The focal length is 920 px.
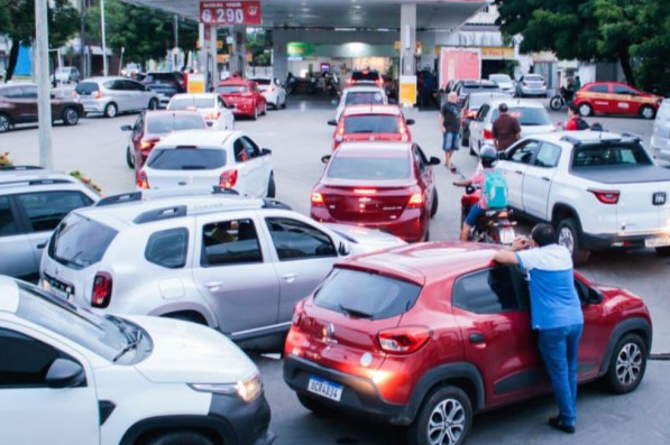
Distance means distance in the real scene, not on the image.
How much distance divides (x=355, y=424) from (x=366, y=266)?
1.44 meters

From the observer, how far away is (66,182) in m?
11.3

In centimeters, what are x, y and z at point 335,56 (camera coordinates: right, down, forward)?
(2, -1090, 6051)

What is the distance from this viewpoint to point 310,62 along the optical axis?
74.1 m

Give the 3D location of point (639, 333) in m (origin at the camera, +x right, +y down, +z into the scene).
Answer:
(2.77, 1.01, 8.21)

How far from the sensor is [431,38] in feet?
209

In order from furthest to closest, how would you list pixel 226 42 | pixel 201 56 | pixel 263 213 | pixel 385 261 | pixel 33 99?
1. pixel 226 42
2. pixel 201 56
3. pixel 33 99
4. pixel 263 213
5. pixel 385 261

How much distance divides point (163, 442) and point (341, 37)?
55586 mm

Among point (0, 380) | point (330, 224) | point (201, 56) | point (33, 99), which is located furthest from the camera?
point (201, 56)

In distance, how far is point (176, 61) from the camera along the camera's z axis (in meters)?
76.2

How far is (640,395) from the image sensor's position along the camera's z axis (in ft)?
27.3

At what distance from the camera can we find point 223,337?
7.04 meters

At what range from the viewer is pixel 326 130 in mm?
32624

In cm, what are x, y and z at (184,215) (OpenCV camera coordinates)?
(-143, -6, 890)

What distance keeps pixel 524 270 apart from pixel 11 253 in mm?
6085

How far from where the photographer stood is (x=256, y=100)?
124ft

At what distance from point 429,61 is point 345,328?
202ft

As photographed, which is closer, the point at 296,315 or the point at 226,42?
the point at 296,315

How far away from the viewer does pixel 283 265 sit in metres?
9.25

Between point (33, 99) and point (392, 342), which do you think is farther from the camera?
point (33, 99)

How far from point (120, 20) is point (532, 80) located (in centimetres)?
3504

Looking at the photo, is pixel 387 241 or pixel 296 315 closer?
pixel 296 315

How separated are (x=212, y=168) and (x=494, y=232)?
5.08 metres
